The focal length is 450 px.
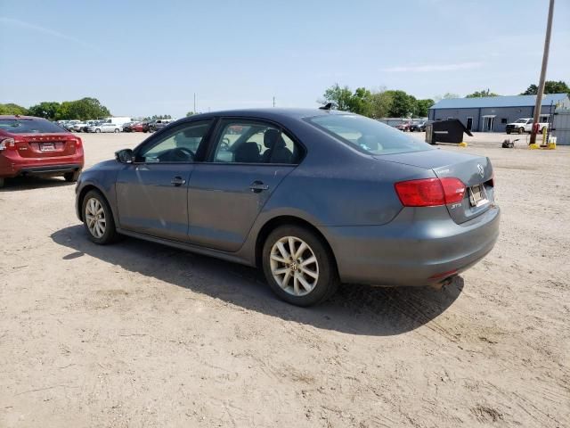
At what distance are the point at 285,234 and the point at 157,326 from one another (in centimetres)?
125

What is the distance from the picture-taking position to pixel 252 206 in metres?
3.92

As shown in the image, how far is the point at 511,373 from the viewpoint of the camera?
286 centimetres

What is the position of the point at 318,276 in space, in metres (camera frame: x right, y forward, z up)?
(0.27, 3.59, -0.50)

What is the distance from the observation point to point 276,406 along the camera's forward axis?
101 inches

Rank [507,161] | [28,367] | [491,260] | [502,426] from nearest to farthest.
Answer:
[502,426], [28,367], [491,260], [507,161]

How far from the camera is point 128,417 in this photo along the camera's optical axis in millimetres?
2453

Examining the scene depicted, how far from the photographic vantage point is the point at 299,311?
3736mm

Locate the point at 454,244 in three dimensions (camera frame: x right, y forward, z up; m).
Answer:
(1.24, 3.27, -0.22)

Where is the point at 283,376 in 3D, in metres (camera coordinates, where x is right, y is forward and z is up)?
(-0.01, 2.84, -1.03)

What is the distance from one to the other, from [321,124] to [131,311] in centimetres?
228

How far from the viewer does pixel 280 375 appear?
285 centimetres

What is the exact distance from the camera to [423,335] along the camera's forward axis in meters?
3.35

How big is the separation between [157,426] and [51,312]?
74.8 inches

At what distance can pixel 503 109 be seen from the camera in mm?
65875

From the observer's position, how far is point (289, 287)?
3850mm

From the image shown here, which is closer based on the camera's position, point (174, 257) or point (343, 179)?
point (343, 179)

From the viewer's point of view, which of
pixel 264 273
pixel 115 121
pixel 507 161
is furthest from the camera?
pixel 115 121

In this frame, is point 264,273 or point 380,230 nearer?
point 380,230

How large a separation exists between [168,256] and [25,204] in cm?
467

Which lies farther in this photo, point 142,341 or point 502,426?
point 142,341

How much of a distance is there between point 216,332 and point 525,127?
56742 mm

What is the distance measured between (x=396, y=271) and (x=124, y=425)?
2.02 metres
